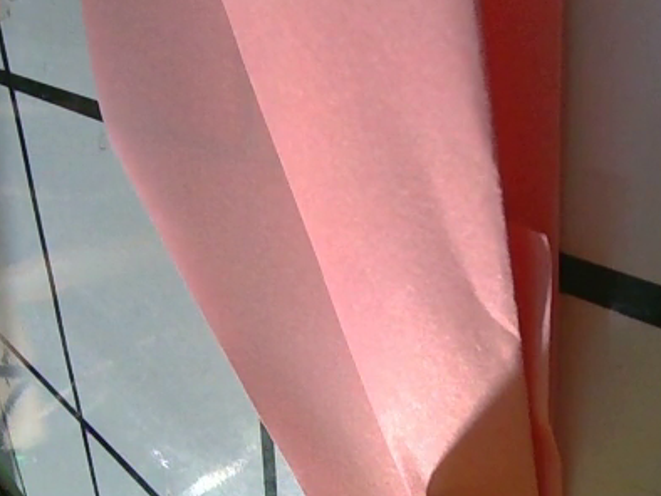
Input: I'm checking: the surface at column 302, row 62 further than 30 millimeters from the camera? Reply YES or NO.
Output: YES
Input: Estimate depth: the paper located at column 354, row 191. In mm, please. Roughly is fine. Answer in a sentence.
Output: It's 83 millimeters away.
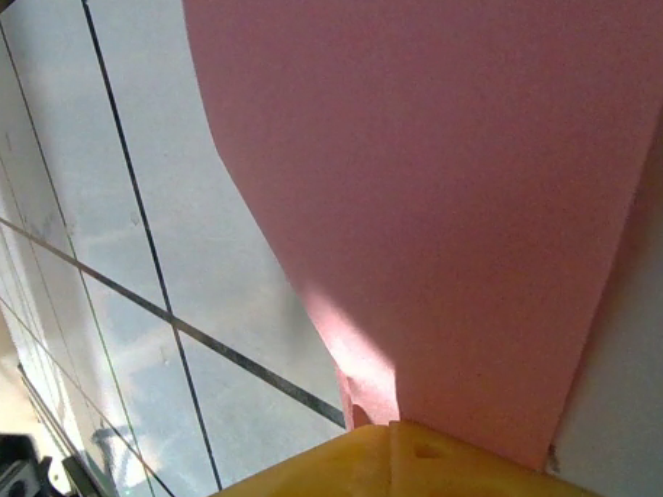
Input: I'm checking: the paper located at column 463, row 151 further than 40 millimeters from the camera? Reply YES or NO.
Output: YES
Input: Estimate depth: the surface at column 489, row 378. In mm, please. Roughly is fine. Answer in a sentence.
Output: It's 73 millimeters away.
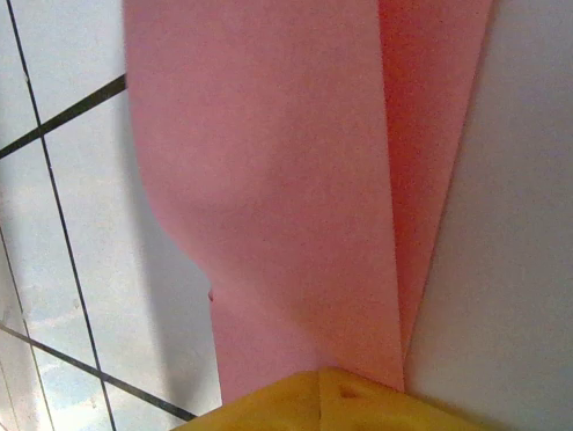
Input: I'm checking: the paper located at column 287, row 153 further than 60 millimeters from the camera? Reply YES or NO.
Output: YES
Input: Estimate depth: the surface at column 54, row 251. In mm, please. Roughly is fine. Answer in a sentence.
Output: It's 198 millimeters away.
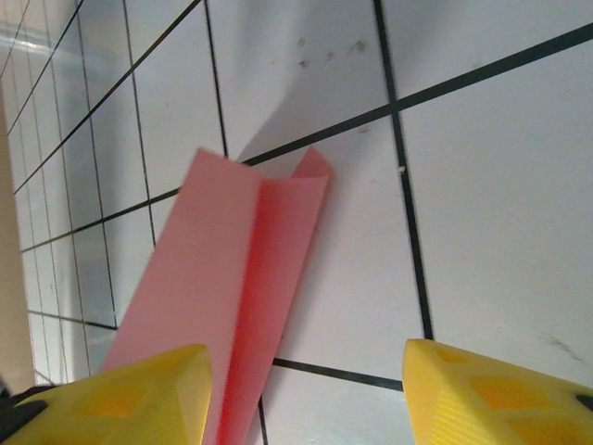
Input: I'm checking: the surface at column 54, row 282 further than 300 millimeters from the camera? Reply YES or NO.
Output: YES
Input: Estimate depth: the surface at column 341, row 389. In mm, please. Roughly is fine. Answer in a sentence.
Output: It's 155 millimeters away.
